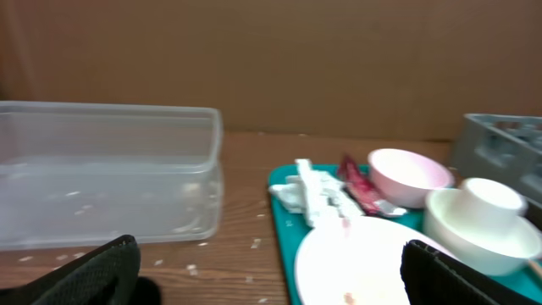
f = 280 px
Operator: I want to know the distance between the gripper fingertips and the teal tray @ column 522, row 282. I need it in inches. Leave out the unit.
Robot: 14.7
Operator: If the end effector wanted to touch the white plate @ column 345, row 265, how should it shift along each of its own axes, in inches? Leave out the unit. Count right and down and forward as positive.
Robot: +3.2, +6.7, +5.7
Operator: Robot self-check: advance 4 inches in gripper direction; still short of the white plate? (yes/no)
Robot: yes
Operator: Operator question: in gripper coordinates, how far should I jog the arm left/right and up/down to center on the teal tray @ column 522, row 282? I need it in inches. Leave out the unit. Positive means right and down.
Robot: +11.2, +7.7
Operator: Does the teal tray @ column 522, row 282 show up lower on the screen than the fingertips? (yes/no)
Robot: yes
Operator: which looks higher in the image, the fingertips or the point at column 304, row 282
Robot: the fingertips
